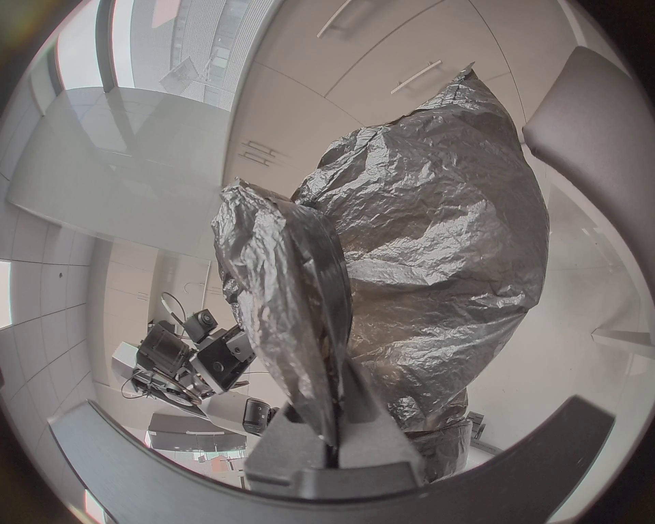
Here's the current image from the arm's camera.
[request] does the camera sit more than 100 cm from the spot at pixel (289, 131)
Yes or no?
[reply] no
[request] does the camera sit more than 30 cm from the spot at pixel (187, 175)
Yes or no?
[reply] yes
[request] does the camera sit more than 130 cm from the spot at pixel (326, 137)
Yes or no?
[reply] no
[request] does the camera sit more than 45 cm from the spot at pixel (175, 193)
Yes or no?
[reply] yes
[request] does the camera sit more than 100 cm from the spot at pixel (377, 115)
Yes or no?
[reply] no
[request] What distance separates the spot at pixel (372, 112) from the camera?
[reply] Roughly 0.417 m.
